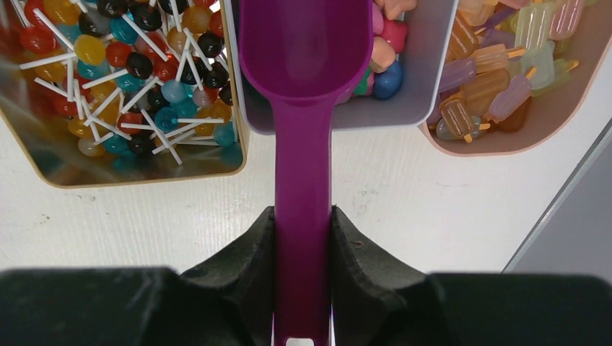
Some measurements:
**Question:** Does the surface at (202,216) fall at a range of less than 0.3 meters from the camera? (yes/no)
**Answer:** Yes.

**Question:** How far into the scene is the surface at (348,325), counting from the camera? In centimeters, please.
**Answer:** ~7.5 centimeters.

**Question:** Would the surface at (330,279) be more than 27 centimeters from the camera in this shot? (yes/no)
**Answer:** No.

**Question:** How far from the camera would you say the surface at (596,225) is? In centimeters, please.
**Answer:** ~31.3 centimeters.

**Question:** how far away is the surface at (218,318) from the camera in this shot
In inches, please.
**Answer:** ~2.0 inches.

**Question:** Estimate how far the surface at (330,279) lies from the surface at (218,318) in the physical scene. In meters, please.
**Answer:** ~0.076 meters.

